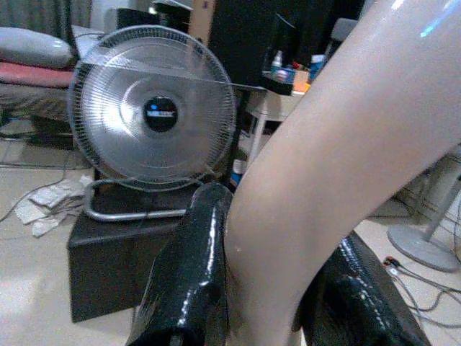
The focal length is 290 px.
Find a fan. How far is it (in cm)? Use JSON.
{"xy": [151, 104], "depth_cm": 77.3}
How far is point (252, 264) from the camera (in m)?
0.061
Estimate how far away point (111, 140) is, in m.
0.779
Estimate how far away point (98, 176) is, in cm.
105.5
